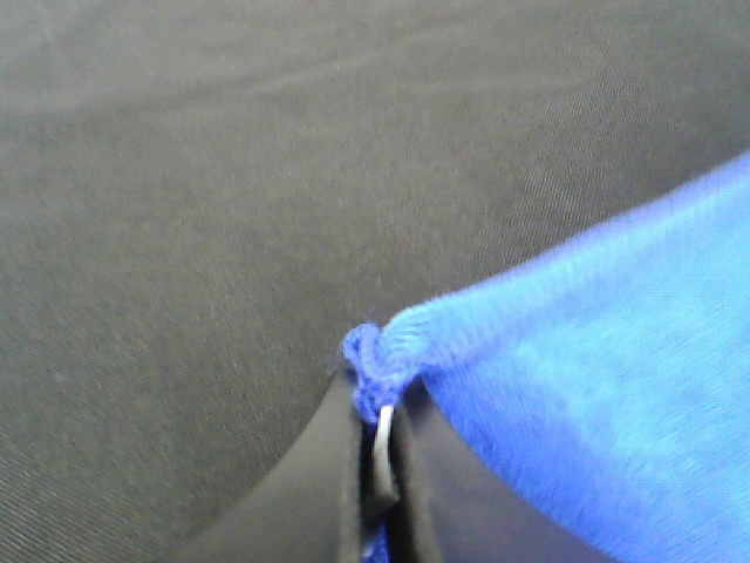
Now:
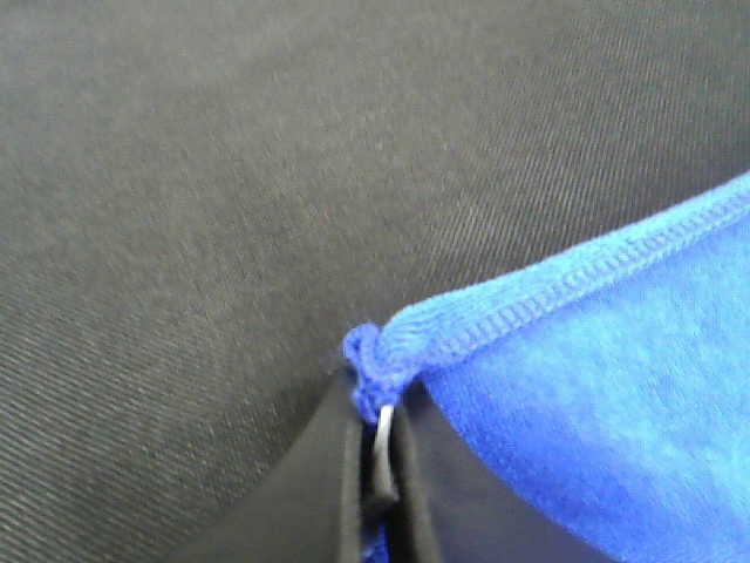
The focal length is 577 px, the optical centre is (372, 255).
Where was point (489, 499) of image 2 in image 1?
on the gripper
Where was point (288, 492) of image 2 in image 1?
on the gripper
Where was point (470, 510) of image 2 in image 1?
on the gripper
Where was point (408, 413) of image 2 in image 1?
on the gripper
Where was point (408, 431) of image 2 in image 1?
on the gripper
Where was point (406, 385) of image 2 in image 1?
on the gripper
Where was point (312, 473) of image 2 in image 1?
on the gripper
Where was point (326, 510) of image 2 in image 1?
on the gripper
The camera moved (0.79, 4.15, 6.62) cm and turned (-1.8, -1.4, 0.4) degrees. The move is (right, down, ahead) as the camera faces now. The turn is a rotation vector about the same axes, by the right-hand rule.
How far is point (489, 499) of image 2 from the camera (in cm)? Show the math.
Match in image 1: it moves with the camera, so can't triangulate
Depth: about 7.2 cm
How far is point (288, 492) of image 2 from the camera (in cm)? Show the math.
Match in image 1: it moves with the camera, so can't triangulate
Depth: about 7.3 cm
